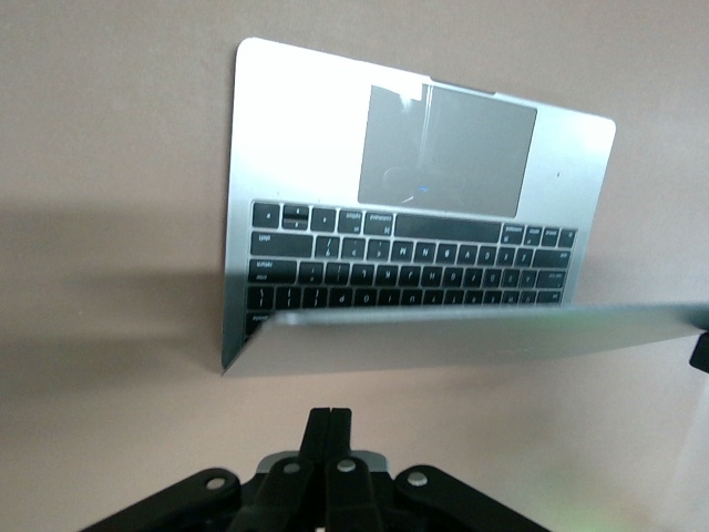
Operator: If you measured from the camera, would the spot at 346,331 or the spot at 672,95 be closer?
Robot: the spot at 346,331
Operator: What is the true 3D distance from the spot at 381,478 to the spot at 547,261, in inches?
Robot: 11.8 inches
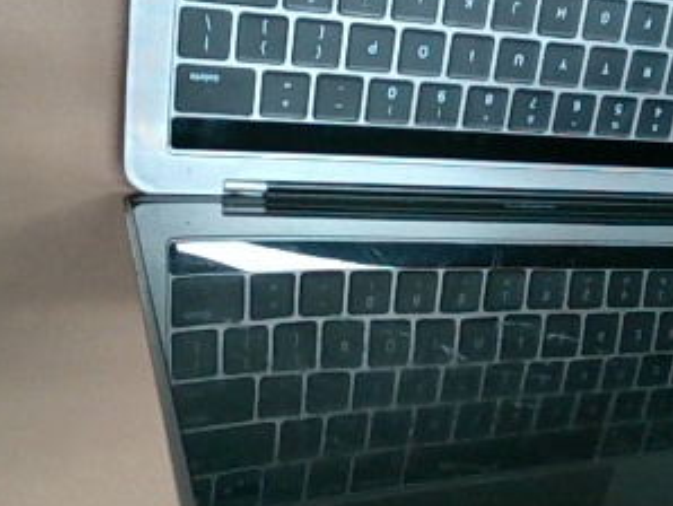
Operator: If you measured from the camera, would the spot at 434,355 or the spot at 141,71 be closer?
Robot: the spot at 434,355
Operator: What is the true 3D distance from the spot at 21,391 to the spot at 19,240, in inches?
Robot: 2.3 inches
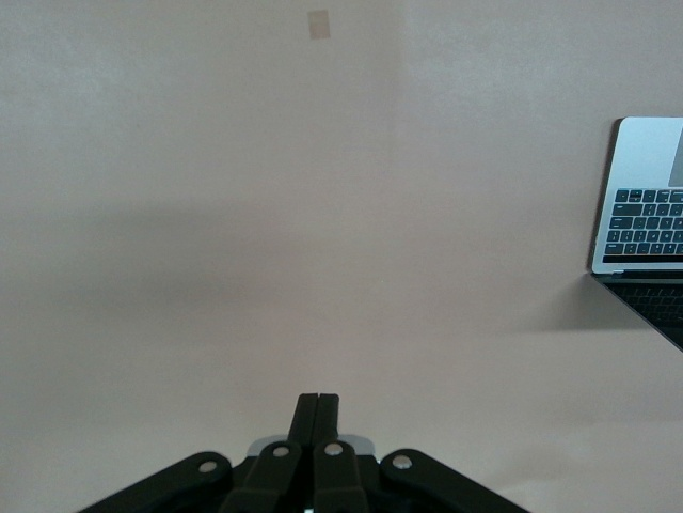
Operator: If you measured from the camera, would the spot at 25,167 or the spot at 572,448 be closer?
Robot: the spot at 25,167
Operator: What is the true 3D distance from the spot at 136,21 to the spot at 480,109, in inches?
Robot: 16.7 inches
